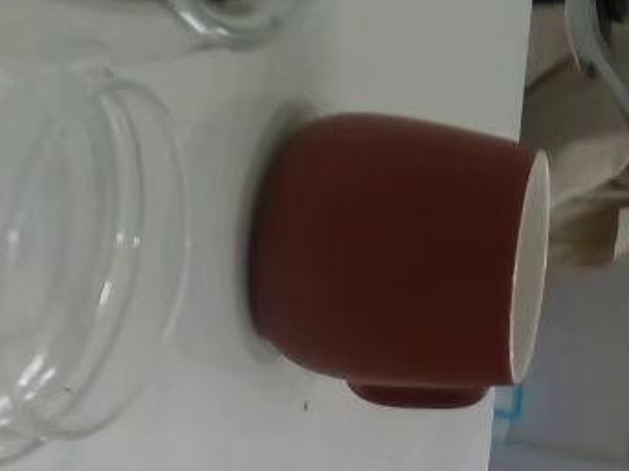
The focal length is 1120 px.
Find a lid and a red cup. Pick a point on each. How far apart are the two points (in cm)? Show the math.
Lid: pixel (19, 246), depth ≈ 24.4 cm
Red cup: pixel (398, 242), depth ≈ 34.3 cm
Difference across the image ≈ 8.9 cm
Depth difference = 34.3 - 24.4 = 9.9 cm
Distance = sqrt(difference across the image^2 + depth difference^2) = sqrt(8.9^2 + 9.9^2) = 13.3 cm
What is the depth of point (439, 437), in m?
0.697
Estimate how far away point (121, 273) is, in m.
0.290
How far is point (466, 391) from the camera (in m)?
0.404
